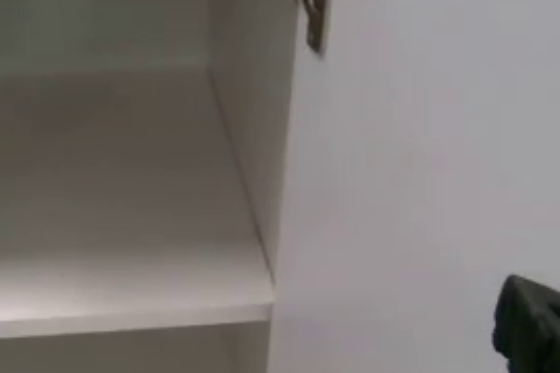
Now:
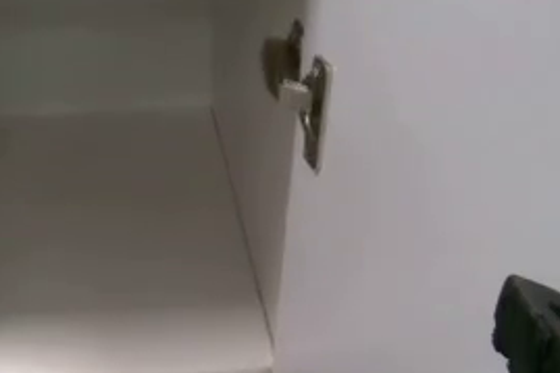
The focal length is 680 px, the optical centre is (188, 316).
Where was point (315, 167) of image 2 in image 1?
[319, 51]
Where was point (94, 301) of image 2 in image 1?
[85, 242]
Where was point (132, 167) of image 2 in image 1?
[125, 119]
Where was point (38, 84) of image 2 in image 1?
[29, 40]
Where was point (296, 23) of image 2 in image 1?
out of view
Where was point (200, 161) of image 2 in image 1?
[197, 113]
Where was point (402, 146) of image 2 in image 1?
out of view
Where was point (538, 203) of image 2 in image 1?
out of view
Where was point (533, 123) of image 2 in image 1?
out of view
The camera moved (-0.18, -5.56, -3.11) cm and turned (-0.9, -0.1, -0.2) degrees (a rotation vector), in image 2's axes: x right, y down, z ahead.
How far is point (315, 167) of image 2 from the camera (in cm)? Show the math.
In image 1: (319, 51)
Lens distortion: small
Without the rotation = (319, 51) rotated by (0.9, 0.1, 0.2) degrees = (322, 39)
Shift in y = 39 − 167 = -128 px
Pixels from centre = 39 − 316 = -277 px
Depth = (focal length × move down − pixels from centre × move ahead) ÷ shift = (680 × (-5.56) − (-277) × (-3.11)) ÷ (-128) = (-3780.8 − 861.47) ÷ (-128) = -4642.27 ÷ (-128) = 36.3 cm
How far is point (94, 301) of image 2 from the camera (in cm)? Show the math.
In image 1: (85, 242)
Lens distortion: small
Without the rotation = (85, 242) rotated by (0.9, 0.1, 0.2) degrees = (86, 231)
Shift in y = 231 − 301 = -70 px
Pixels from centre = 231 − 316 = -85 px
Depth = (focal length × move down − pixels from centre × move ahead) ÷ shift = (680 × (-5.56) − (-85) × (-3.11)) ÷ (-70) = (-3780.8 − 264.35) ÷ (-70) = -4045.15 ÷ (-70) = 57.8 cm
